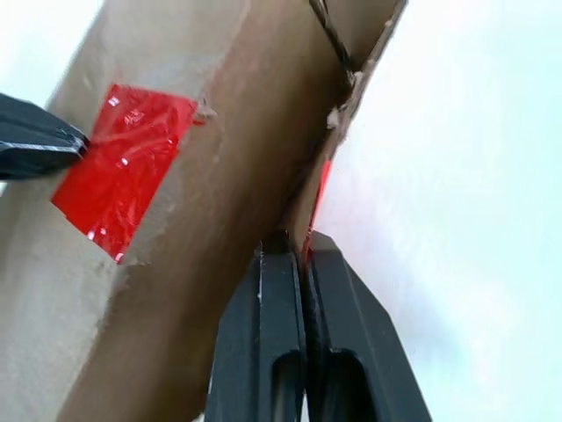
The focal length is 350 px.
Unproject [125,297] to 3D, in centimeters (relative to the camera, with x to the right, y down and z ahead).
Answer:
(-3.6, 2.0, 8.2)

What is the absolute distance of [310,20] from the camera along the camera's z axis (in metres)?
0.10

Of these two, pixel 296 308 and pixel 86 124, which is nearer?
pixel 296 308

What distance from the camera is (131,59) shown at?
10.4cm

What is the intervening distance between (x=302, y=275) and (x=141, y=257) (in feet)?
0.13

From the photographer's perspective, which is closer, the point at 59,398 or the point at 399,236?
the point at 59,398

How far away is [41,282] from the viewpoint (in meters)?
0.10

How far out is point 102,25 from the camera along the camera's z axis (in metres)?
0.12

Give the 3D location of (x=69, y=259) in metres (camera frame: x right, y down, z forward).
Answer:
(-0.056, 0.013, 0.093)

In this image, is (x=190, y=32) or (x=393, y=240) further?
(x=393, y=240)

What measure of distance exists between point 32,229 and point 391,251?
0.387ft

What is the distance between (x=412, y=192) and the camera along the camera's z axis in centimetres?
12.2

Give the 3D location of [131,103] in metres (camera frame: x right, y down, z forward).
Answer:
(-0.041, -0.031, 0.098)

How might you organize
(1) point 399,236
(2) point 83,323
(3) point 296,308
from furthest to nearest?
(1) point 399,236
(2) point 83,323
(3) point 296,308

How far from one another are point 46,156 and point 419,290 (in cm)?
12.2

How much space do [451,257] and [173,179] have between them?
0.294 ft

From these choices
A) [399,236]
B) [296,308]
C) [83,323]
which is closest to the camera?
[296,308]

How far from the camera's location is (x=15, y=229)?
114mm

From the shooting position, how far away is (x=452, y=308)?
0.11 m

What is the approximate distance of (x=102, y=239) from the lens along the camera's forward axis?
8.8cm

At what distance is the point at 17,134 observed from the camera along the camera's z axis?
10.0 centimetres

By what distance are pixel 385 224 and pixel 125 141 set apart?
3.50 inches

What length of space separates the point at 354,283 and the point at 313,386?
20mm
